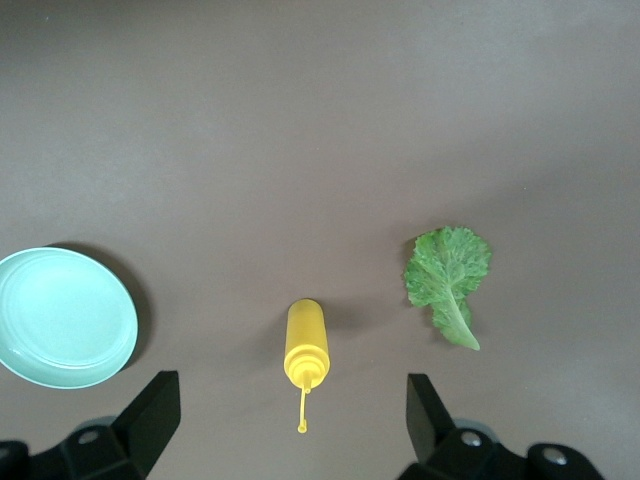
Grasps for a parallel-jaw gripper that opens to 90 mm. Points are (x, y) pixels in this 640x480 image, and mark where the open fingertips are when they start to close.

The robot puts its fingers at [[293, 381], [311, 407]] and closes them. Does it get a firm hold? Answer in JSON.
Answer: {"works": false, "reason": "slips"}

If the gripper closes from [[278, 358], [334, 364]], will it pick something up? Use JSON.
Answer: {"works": true}

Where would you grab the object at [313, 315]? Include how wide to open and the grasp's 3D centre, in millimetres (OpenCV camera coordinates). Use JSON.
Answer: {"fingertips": [[274, 369], [339, 365]], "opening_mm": 69, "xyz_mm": [-16, 134, 410]}

